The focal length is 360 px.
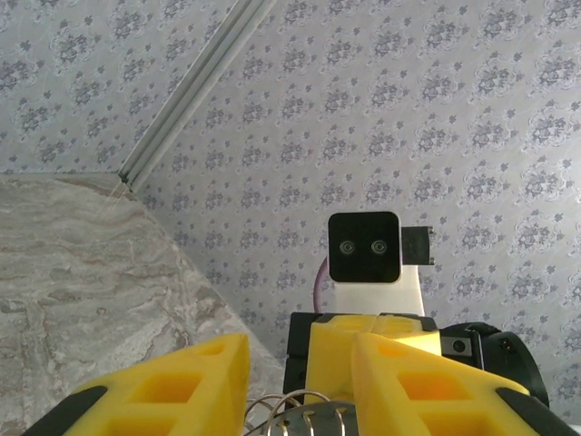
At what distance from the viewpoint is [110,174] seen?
29.84 inches

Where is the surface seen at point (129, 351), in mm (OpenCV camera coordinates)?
(-229, 183, 489)

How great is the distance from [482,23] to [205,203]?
2.011 ft

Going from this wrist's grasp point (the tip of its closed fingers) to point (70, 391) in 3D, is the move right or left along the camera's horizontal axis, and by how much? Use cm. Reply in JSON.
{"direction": "left", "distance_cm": 25.8}

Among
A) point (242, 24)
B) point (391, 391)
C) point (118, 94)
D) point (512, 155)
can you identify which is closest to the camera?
point (391, 391)

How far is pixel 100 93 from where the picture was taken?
600mm

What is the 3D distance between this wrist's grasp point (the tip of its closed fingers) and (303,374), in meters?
0.108

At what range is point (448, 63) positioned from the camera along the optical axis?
0.595m

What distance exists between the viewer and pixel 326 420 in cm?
13.0

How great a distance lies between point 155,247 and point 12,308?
27.3 cm

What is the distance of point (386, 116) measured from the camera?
2.096 feet

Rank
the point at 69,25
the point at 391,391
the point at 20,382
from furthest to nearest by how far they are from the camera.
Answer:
1. the point at 69,25
2. the point at 20,382
3. the point at 391,391

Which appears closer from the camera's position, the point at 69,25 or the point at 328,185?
the point at 69,25

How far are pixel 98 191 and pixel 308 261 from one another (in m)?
0.431

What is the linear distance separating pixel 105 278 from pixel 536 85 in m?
0.742

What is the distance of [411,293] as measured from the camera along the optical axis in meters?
0.205

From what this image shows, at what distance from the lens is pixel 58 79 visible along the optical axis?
52.4 cm

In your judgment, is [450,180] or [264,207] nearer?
[450,180]

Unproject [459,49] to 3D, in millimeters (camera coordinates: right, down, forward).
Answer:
(274, -281, 587)

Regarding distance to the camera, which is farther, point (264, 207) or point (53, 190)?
point (264, 207)

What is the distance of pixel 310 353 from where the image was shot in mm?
138

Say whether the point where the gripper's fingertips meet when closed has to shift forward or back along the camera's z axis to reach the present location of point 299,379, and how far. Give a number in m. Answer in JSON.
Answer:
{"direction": "forward", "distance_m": 0.098}

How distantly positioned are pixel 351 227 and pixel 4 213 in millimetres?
543

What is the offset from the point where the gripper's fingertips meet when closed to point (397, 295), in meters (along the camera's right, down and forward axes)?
(0.058, 0.009, 0.112)

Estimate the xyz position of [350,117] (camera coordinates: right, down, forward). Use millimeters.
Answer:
(104, -187, 659)

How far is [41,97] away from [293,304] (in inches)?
22.21

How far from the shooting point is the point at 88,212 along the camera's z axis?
0.625 m
